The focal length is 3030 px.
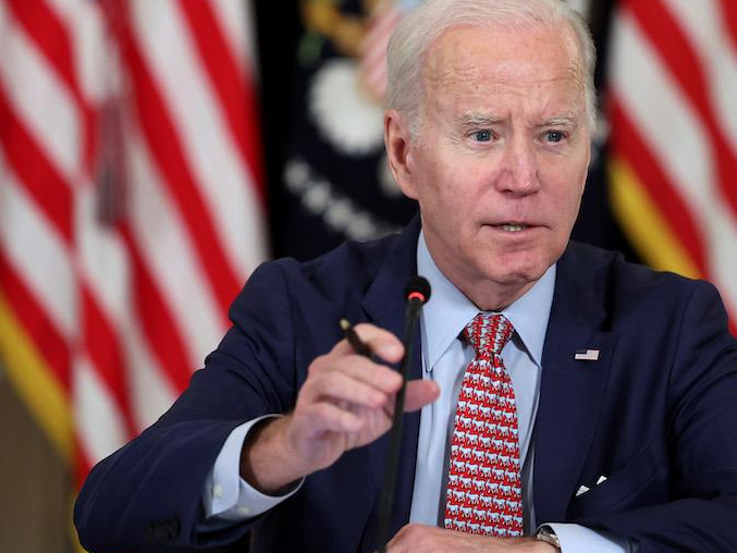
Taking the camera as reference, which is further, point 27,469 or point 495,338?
point 27,469

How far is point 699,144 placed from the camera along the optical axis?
704 cm

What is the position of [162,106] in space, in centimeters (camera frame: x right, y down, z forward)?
(-48, -40, 709)

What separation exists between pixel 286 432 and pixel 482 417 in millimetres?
701

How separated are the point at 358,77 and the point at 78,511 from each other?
3.33m

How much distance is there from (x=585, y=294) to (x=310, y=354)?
0.42 m

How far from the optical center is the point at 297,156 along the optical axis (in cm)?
722

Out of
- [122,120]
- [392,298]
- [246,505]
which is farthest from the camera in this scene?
[122,120]

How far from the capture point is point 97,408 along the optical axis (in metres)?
6.92

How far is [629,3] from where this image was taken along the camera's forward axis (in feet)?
23.3

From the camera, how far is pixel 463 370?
4.21 m

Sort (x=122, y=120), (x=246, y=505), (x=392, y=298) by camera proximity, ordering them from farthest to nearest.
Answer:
(x=122, y=120)
(x=392, y=298)
(x=246, y=505)

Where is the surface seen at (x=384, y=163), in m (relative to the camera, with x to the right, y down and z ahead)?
(0.04, -0.27, 7.16)

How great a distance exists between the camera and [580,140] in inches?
161

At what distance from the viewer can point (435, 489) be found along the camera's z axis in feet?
13.4

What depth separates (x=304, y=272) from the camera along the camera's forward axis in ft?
14.6

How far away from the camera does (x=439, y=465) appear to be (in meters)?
4.12

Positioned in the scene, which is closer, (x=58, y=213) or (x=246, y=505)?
(x=246, y=505)

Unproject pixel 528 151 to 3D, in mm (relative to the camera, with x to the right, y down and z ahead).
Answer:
(210, -164, 3975)

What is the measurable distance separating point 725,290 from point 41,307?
1595 mm

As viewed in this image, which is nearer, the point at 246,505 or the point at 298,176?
the point at 246,505

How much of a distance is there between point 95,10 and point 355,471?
3.17 metres

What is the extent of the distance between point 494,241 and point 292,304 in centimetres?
41
